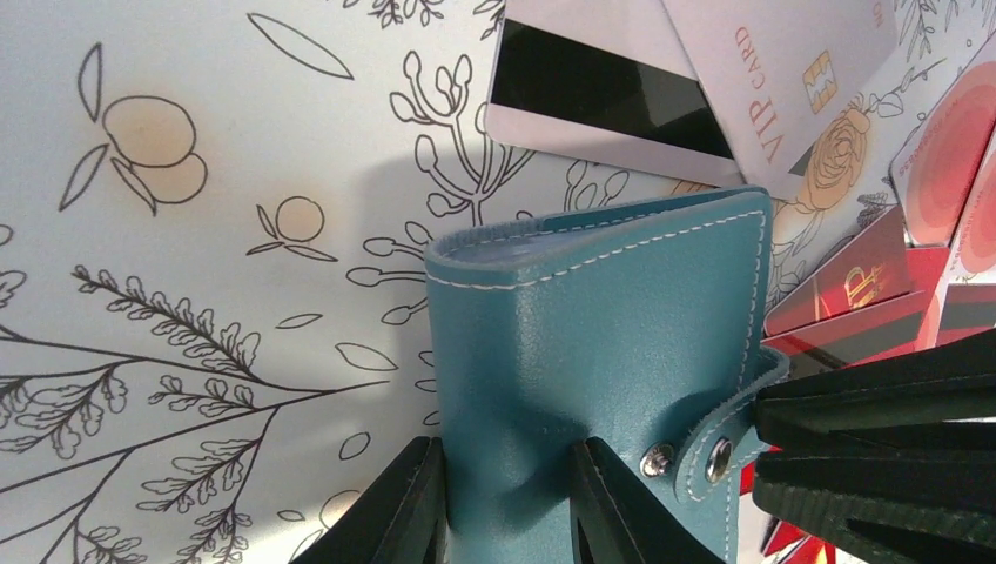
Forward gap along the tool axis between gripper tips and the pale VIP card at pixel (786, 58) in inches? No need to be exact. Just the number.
2
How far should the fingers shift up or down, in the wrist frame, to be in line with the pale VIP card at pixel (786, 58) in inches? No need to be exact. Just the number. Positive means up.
+3
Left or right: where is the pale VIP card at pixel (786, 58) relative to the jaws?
right
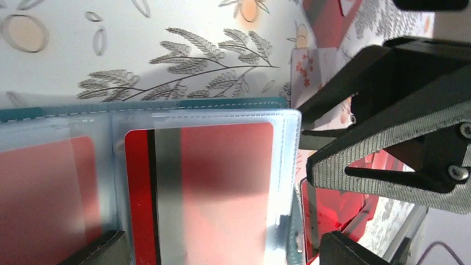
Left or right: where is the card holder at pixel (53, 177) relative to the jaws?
left
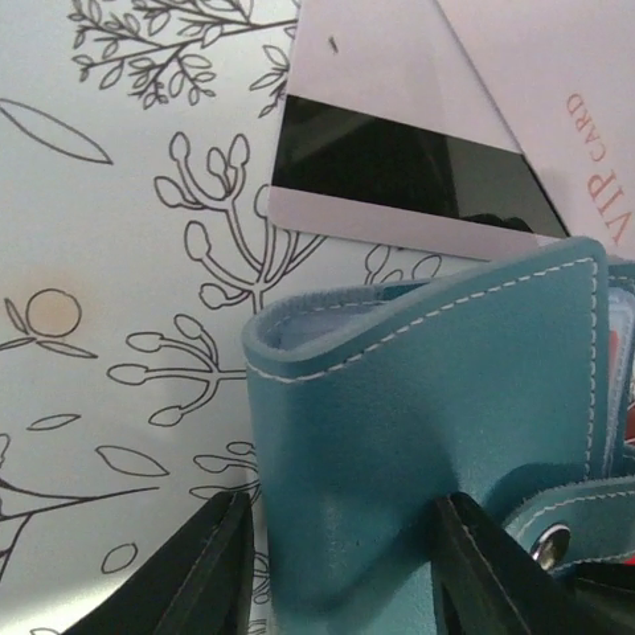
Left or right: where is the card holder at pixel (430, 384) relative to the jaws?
right
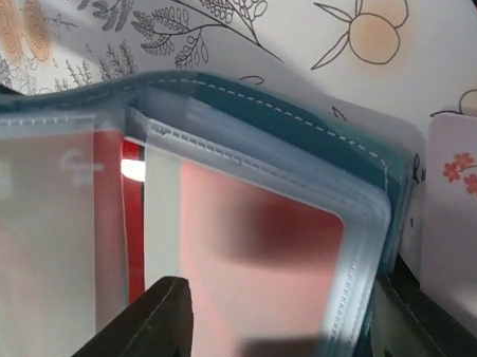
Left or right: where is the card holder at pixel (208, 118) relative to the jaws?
left
